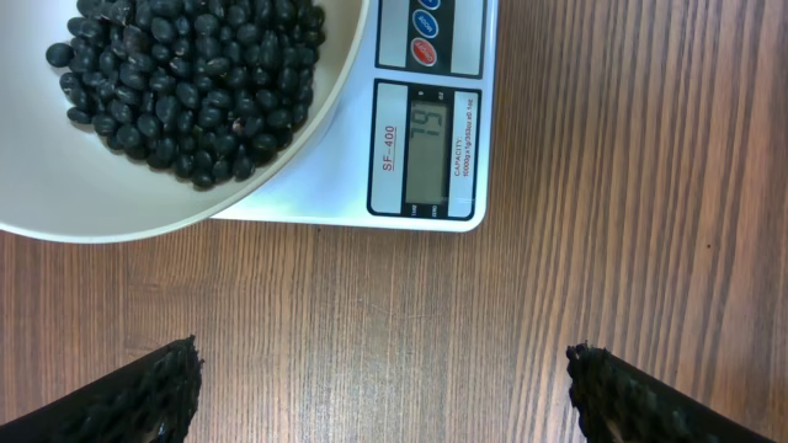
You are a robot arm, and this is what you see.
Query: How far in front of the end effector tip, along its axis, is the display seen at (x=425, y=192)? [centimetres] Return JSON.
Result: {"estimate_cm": 11.8}
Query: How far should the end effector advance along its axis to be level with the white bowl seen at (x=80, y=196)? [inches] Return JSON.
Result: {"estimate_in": 2.6}
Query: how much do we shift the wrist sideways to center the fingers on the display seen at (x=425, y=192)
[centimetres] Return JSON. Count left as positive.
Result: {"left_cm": -1.6}
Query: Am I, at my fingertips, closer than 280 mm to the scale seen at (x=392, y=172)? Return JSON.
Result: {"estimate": true}
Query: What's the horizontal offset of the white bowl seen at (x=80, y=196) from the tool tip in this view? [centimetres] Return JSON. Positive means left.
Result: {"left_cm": 11.8}
